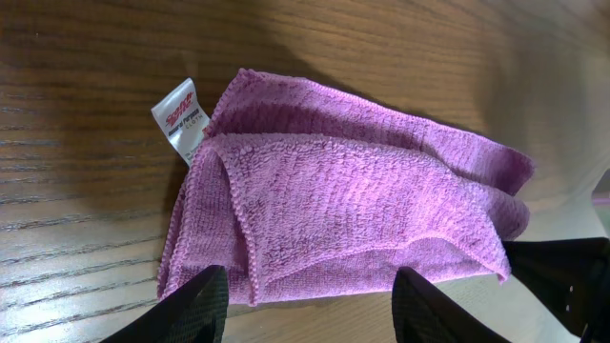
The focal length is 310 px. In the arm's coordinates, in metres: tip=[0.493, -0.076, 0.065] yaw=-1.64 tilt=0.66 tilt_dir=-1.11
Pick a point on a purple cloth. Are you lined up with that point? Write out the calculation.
Purple cloth: pixel (339, 191)
Going straight down, the gripper lands at: (237, 230)
Error right in the picture ~ 0.056 m
Error up in the picture ~ 0.014 m
Picture right, in the arm's axes = (cos(yaw), sin(yaw)) = (cos(-1.64), sin(-1.64)) = (-0.069, -0.998)
Picture up, in the arm's axes = (-sin(yaw), cos(yaw)) = (0.998, -0.069)
Move = error right * picture right + error up * picture up = 0.056 * (-0.069, -0.998) + 0.014 * (0.998, -0.069) = (0.010, -0.057) m
Goal = tip + move = (0.493, -0.076) + (0.010, -0.057) = (0.503, -0.133) m
Length of the move = sqrt(0.010**2 + (-0.057)**2) = 0.058 m
Lined up (within 0.02 m)? 0.058 >= 0.02, so no
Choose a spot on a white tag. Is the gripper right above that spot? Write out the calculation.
White tag: pixel (181, 117)
Going straight down, the gripper lands at: (237, 230)
Error right in the picture ~ -0.019 m
Error up in the picture ~ 0.051 m
Picture right, in the arm's axes = (cos(yaw), sin(yaw)) = (cos(-1.64), sin(-1.64)) = (-0.069, -0.998)
Picture up, in the arm's axes = (-sin(yaw), cos(yaw)) = (0.998, -0.069)
Move = error right * picture right + error up * picture up = -0.019 * (-0.069, -0.998) + 0.051 * (0.998, -0.069) = (0.052, 0.015) m
Goal = tip + move = (0.493, -0.076) + (0.052, 0.015) = (0.545, -0.061) m
Length of the move = sqrt(0.052**2 + 0.015**2) = 0.054 m
Lined up (within 0.02 m)? 0.054 >= 0.02, so no
